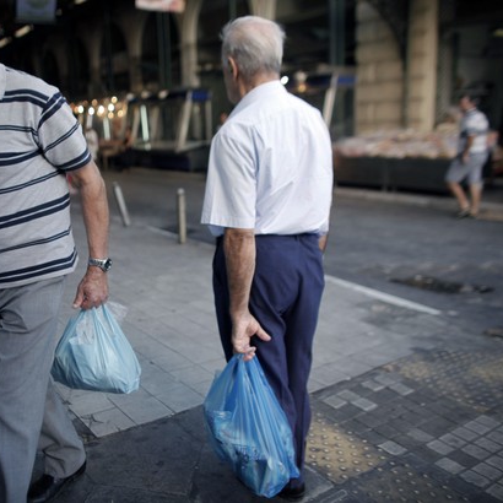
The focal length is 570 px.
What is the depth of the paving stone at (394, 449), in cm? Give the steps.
Opposite edges: (378, 445), (407, 451)
Actual size: about 15.6 cm
Apparent size = sqrt((407 - 378)^2 + (451 - 445)^2) = 30 px
Distance = focal length * actual size / apparent size = 570 * 15.6 / 30 = 296.4 cm
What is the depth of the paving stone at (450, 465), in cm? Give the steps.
Opposite edges: (438, 460), (461, 471)
Actual size: about 13.1 cm
Apparent size = sqrt((461 - 438)^2 + (471 - 460)^2) = 25 px
Distance = focal length * actual size / apparent size = 570 * 13.1 / 25 = 298.7 cm
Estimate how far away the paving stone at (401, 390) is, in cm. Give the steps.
Opposite edges: (390, 384), (410, 394)
Actual size: about 14.0 cm
Apparent size = sqrt((410 - 390)^2 + (394 - 384)^2) = 22 px
Distance = focal length * actual size / apparent size = 570 * 14.0 / 22 = 362.7 cm
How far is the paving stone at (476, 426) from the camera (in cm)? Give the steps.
Opposite edges: (470, 430), (491, 419)
Actual size: about 13.7 cm
Apparent size = sqrt((491 - 470)^2 + (430 - 419)^2) = 24 px
Distance = focal length * actual size / apparent size = 570 * 13.7 / 24 = 325.4 cm
